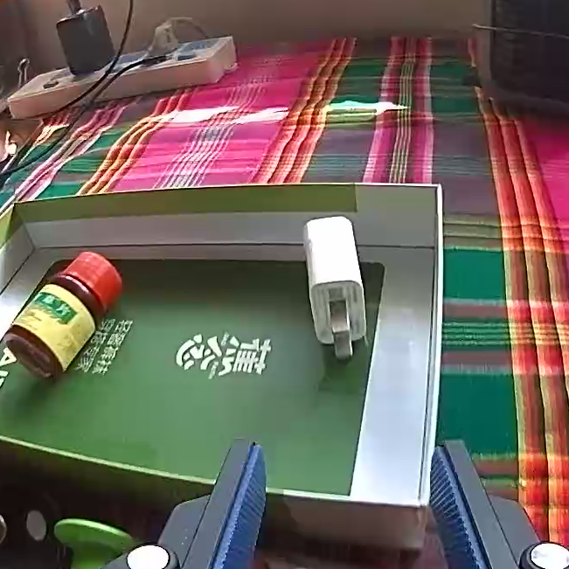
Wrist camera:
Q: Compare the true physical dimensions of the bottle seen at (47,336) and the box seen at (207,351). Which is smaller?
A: The bottle
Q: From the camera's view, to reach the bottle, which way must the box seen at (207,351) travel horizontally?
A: Left
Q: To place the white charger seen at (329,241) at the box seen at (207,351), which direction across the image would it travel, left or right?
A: Left
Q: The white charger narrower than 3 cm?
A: Yep
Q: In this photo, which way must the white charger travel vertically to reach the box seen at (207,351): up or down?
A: Down
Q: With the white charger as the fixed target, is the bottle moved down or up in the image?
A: Up
